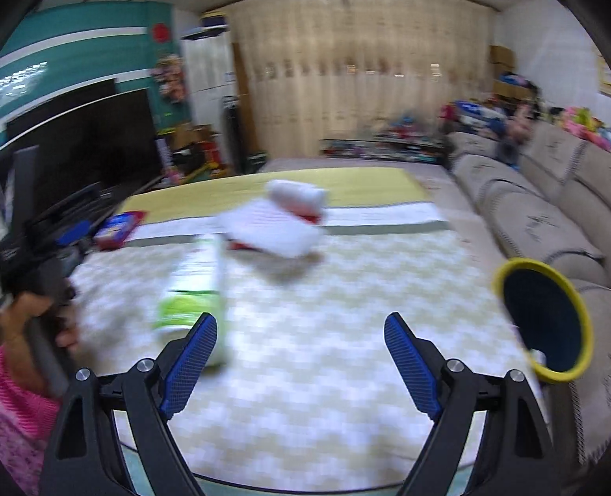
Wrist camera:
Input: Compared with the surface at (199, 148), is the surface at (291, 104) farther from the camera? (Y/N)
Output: Y.
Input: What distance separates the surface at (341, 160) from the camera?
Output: ~2327 millimetres.
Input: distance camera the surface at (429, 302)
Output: ~214 millimetres.
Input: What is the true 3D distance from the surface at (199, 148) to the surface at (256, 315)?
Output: ~2258 millimetres.
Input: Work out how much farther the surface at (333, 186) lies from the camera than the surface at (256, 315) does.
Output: ~189 millimetres.
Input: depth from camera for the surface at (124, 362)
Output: ~171 millimetres.
